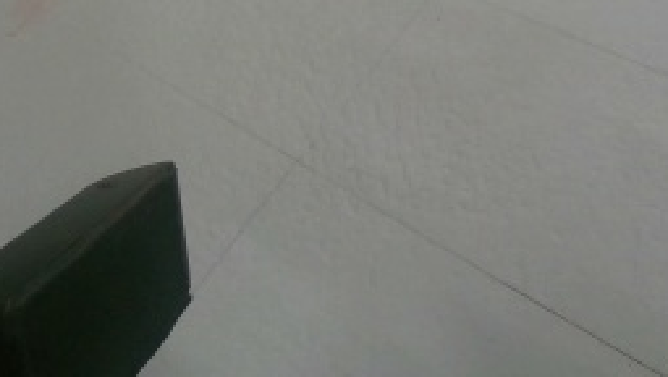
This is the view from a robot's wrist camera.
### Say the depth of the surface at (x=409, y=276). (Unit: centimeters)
Roughly 17.6 cm from the viewpoint.

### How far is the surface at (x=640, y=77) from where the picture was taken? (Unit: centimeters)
The surface at (x=640, y=77) sits about 18.5 cm away.

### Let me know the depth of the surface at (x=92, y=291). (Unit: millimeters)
72 mm, roughly.

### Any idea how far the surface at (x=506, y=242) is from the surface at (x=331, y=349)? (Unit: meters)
~0.062 m

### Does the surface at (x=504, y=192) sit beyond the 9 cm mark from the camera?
yes

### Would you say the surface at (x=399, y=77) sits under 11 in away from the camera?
yes

